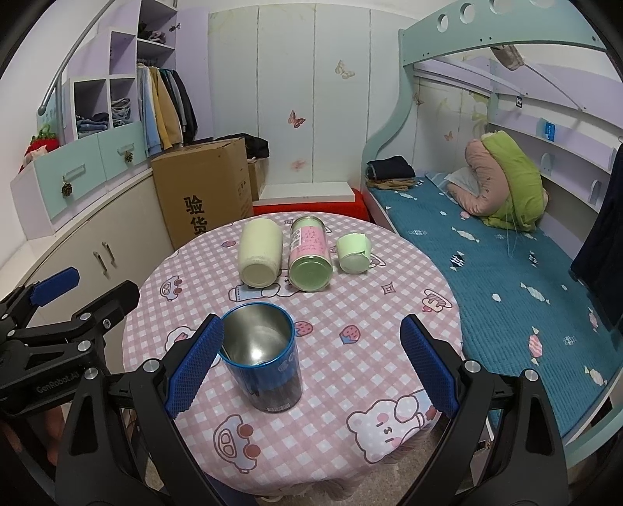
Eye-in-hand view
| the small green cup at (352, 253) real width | 0.05 m. |
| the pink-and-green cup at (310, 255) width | 0.06 m. |
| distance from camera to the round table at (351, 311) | 0.34 m. |
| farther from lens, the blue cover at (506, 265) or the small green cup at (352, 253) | The blue cover. |
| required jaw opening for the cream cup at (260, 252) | 0.07 m. |
